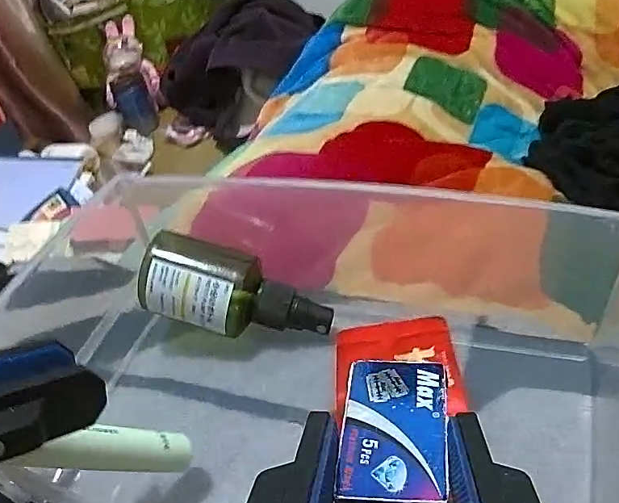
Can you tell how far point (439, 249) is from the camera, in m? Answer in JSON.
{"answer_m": 0.210}
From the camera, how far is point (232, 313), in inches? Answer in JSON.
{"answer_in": 8.8}
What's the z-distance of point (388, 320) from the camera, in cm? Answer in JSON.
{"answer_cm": 23.9}
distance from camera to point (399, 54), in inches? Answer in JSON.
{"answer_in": 25.1}
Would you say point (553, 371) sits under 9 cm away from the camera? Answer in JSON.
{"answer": false}
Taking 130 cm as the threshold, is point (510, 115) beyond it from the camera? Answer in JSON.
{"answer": false}
